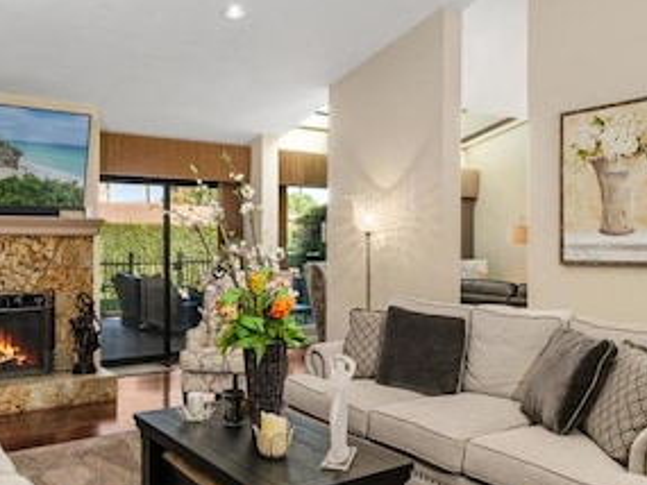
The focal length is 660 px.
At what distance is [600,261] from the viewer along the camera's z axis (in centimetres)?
423

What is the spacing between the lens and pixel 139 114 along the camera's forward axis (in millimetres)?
6073

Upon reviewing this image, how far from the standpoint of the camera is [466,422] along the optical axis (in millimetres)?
3089

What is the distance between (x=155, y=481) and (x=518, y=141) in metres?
7.55

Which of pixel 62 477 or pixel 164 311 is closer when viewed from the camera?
pixel 62 477

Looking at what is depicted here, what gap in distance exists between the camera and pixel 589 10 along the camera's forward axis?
166 inches

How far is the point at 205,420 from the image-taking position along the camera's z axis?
2945mm

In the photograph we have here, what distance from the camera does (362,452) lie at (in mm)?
2630

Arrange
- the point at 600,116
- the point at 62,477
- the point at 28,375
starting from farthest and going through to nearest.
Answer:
1. the point at 28,375
2. the point at 600,116
3. the point at 62,477

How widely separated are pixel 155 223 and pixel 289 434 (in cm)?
446

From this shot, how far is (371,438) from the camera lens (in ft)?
11.1

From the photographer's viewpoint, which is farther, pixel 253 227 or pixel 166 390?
pixel 253 227

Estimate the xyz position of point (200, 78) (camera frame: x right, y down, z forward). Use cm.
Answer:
(-106, -141, 554)

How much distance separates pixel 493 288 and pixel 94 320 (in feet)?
14.3

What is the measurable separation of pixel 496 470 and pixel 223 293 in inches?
51.8

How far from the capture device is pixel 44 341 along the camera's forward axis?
543cm

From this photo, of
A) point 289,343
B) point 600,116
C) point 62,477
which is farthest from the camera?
point 600,116

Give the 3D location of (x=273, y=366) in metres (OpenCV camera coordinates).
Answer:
(-0.22, 0.52, 2.78)

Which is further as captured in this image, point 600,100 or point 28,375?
point 28,375

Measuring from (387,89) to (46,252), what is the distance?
3236mm

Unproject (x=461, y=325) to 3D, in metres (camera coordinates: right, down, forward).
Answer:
(0.76, 0.46, 3.76)

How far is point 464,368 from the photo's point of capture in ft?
12.2

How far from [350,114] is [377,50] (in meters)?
0.63
